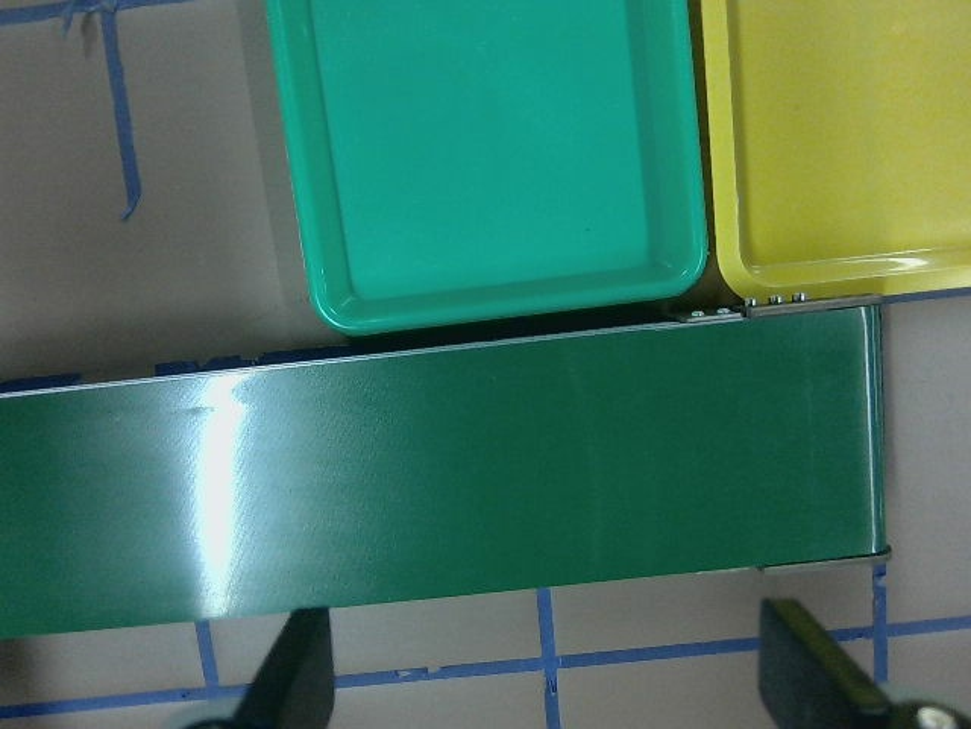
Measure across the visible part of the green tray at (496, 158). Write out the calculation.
Physical size ≈ 24.9 cm
Edges: (292, 169), (696, 135)
Size in pixels = √((696 - 292)² + (169 - 135)²) = 405 px
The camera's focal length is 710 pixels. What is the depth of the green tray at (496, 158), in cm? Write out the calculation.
Distance = focal length · physical size / size in pixels = 710 · 24.9 / 405 = 43.7 cm
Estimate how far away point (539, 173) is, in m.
0.459
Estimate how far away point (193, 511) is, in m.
0.424
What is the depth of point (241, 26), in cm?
45.1
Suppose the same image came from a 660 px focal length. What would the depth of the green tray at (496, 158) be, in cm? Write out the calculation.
Distance = focal length · physical size / size in pixels = 660 · 24.9 / 405 = 40.6 cm
